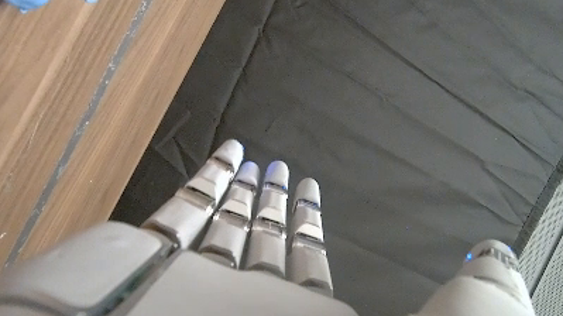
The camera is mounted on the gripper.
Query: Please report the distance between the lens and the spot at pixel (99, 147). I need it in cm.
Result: About 39.6 cm
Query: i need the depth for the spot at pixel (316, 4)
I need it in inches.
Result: About 25.3 in
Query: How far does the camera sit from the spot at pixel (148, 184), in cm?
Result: About 60.4 cm
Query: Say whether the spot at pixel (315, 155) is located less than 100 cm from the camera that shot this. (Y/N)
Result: Y
